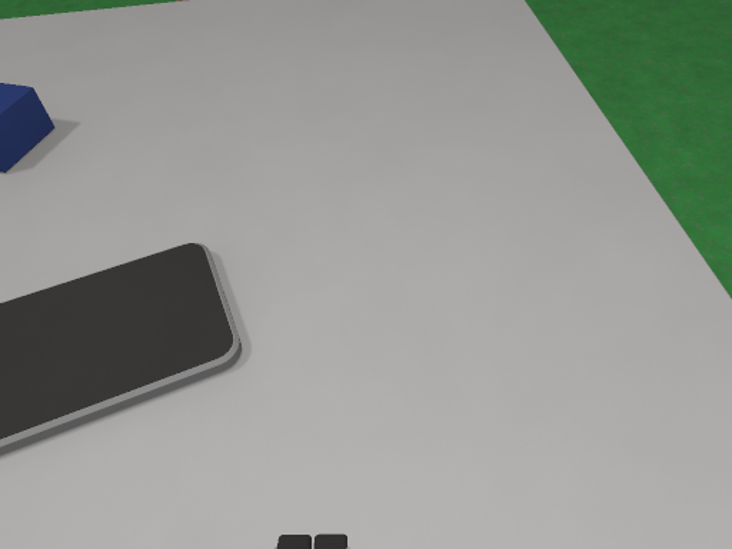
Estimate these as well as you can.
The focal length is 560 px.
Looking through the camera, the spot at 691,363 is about 21.5cm away.
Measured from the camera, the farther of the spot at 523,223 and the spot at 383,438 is the spot at 523,223.
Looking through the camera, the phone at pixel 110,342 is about 22.6cm away.
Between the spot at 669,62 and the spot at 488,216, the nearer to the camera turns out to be the spot at 488,216.
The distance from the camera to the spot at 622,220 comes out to 26.7cm.
